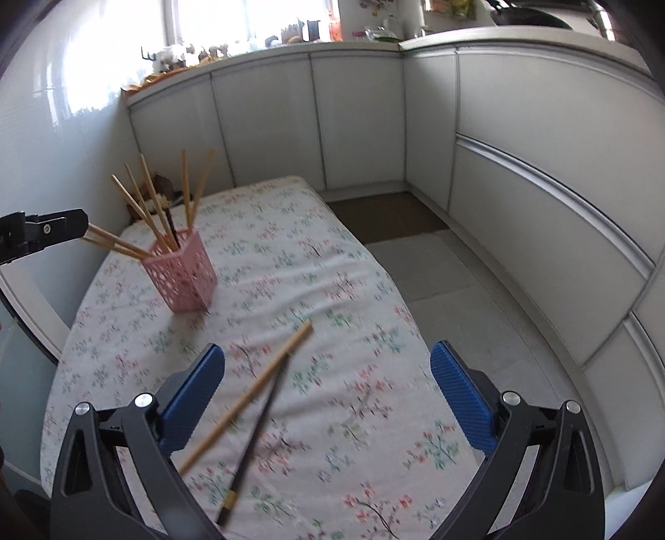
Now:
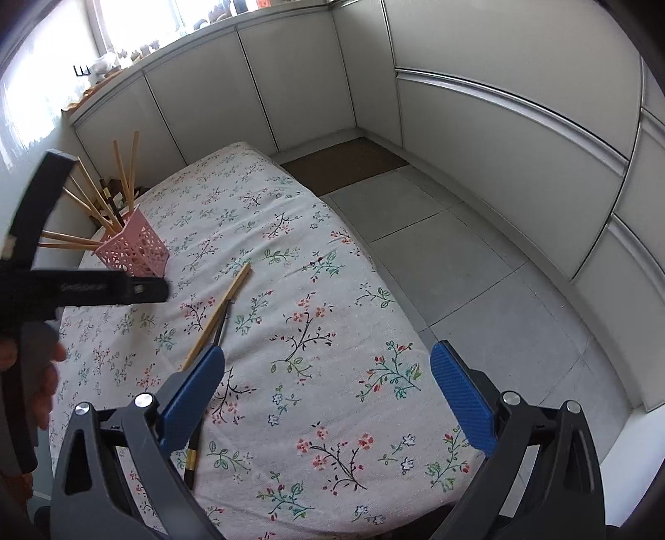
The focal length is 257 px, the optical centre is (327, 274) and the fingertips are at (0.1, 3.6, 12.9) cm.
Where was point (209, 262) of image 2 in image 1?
[265, 306]
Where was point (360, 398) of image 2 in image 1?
[406, 466]
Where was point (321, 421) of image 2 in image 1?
[369, 482]
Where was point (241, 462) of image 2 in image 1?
[285, 508]
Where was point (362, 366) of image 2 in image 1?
[412, 440]
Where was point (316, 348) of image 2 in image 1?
[373, 418]
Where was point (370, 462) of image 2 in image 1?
[406, 518]
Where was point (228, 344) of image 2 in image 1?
[283, 398]
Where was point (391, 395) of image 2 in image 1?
[432, 465]
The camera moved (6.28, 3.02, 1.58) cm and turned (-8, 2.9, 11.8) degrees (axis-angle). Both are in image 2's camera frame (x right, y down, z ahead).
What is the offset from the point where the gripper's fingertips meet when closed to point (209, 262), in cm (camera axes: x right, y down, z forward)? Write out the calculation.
In image 1: (265, 306)
Lens distortion: too large to triangulate
Depth by eye ≈ 31.4 cm
Right of the camera ≈ -15.7 cm
Down from the camera ≈ -1.6 cm
From the fingertips = (right, down, depth) - fingertips = (-15.7, -1.6, 31.4) - (0.1, 3.6, 12.9) = (-15.8, -5.2, 18.5) cm
Between the fingers? no
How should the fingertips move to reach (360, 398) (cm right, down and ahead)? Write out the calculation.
In image 1: (406, 466)
Lens distortion: too large to triangulate
Depth by eye ≈ 17.1 cm
Right of the camera ≈ 2.4 cm
Down from the camera ≈ 9.1 cm
From the fingertips = (right, down, depth) - fingertips = (2.4, 9.1, 17.1) - (0.1, 3.6, 12.9) = (2.3, 5.5, 4.2) cm
Between the fingers? no
